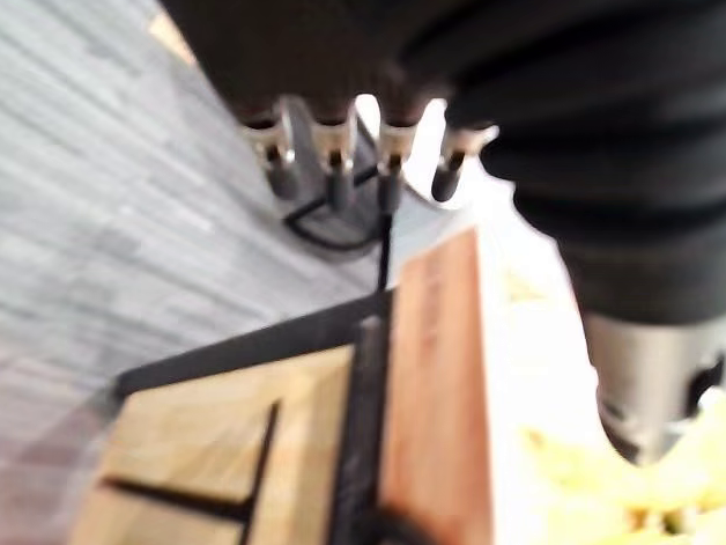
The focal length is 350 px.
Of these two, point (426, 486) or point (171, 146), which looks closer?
point (426, 486)

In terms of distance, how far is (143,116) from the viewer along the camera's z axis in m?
0.856

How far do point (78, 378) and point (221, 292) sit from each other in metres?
0.316

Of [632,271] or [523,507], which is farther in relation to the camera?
[523,507]

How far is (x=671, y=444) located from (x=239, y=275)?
0.898m

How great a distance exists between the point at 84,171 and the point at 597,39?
966 millimetres

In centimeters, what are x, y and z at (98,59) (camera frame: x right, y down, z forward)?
(-60.0, -48.3, 82.7)

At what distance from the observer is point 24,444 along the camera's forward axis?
1.988 ft

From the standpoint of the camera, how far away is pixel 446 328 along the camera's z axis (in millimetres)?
182

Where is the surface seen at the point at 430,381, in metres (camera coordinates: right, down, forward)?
(0.035, 0.056, 0.177)

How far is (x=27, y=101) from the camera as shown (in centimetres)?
73.2

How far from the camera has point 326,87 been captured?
0.238 ft

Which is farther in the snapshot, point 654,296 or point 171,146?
point 171,146

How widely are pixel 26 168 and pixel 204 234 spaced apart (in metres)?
0.336

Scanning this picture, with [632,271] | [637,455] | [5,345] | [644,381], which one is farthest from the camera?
[5,345]

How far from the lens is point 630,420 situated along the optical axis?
10.5 centimetres

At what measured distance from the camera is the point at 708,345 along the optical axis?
3.04 inches

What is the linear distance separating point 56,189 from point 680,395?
97.1 cm

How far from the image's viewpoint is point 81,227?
29.09 inches

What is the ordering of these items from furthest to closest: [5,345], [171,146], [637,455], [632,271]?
[171,146] > [5,345] > [637,455] > [632,271]

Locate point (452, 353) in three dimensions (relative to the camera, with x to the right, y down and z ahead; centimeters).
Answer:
(4.5, 4.1, 17.4)

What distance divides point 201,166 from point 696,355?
3.283 ft

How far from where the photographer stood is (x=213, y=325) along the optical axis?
2.772 feet
